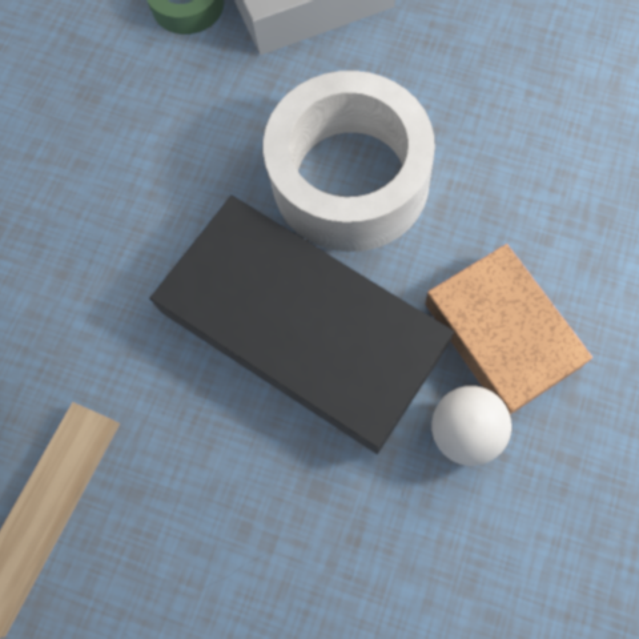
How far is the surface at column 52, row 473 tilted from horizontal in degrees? 0 deg
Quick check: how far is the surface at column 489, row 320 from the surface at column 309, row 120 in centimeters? 17.9 cm
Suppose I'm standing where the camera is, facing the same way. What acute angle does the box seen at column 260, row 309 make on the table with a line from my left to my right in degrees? 34 deg
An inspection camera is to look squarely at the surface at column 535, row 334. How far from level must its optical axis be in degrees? 90 deg
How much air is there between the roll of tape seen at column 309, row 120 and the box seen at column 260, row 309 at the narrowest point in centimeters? 1.0 cm
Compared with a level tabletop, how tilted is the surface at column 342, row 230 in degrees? 90 deg
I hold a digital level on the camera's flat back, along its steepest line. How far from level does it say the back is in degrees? 18 deg
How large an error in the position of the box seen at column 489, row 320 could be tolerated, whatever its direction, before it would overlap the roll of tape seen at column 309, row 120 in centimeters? 5.0 cm
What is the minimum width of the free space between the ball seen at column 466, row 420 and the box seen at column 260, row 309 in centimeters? 1.5 cm
